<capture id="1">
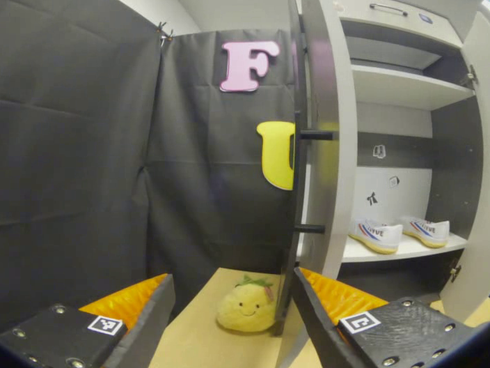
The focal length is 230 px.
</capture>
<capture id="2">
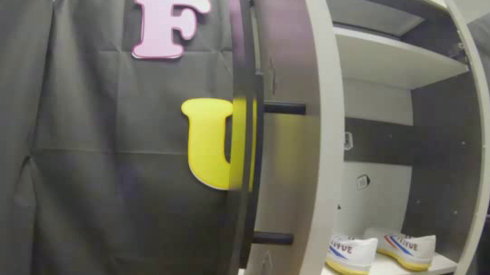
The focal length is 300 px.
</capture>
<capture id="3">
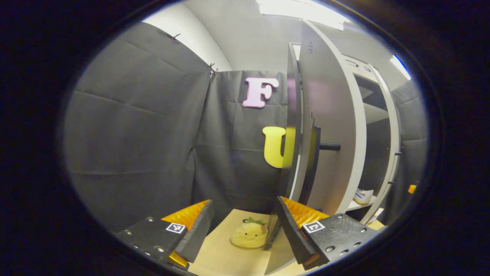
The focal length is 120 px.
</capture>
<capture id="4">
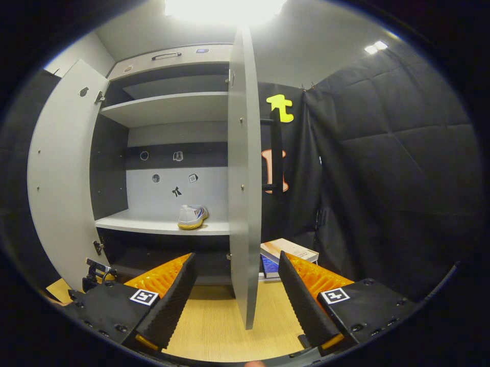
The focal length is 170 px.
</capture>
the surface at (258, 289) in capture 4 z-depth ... 0.557 m
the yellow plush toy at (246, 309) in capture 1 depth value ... 0.603 m
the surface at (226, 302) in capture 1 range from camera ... 0.640 m
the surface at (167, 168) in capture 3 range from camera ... 0.639 m
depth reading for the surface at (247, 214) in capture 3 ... 0.824 m
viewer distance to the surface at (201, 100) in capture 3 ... 0.931 m
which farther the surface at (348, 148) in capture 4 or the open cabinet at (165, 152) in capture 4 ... the surface at (348, 148) in capture 4
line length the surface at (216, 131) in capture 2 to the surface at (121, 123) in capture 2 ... 0.315 m
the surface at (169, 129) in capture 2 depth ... 0.933 m
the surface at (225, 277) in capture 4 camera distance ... 0.439 m
